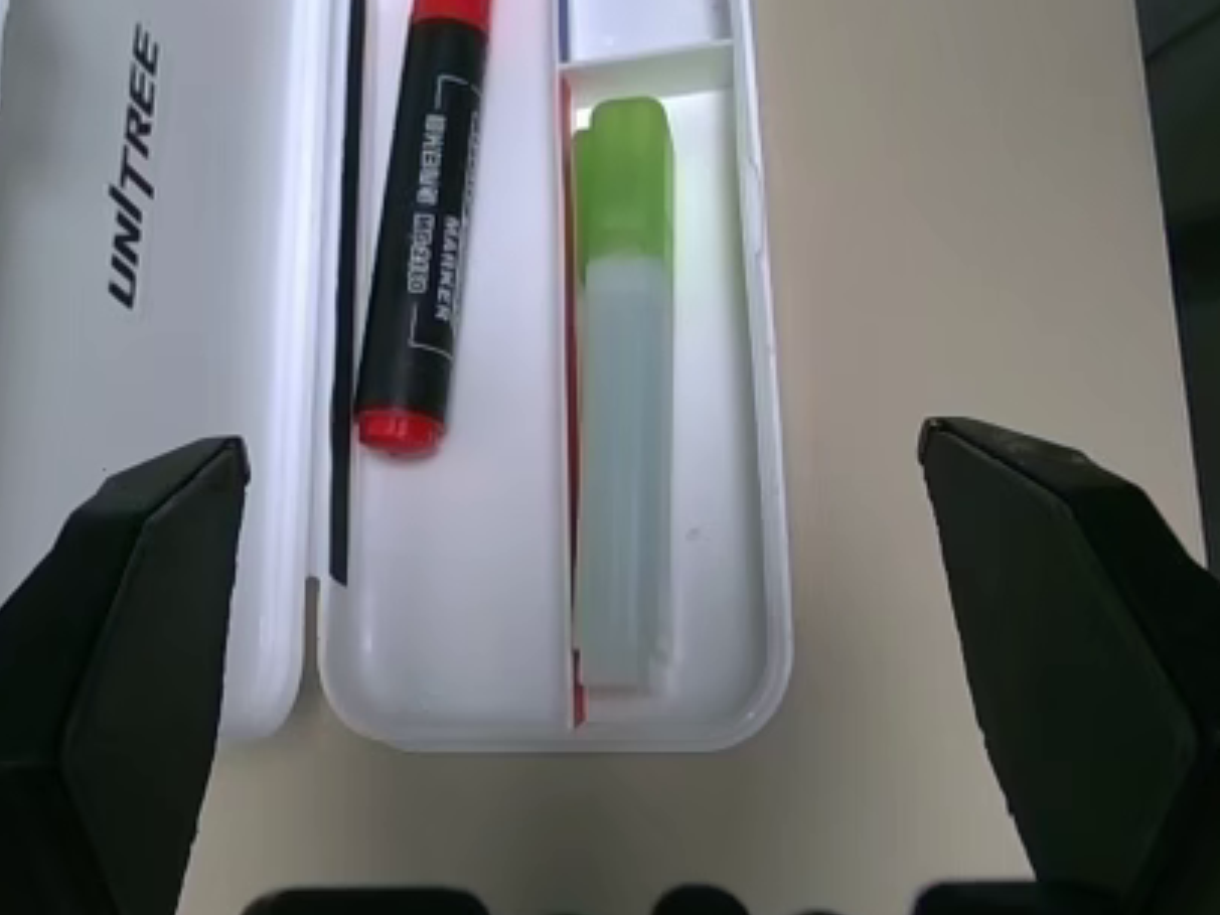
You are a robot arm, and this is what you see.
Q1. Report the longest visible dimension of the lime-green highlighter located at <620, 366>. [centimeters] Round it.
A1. Approximately 11 centimeters.

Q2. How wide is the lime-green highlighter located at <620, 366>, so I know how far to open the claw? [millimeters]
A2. 17 millimeters

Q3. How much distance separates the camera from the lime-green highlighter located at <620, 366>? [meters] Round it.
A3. Estimated at 0.22 meters.

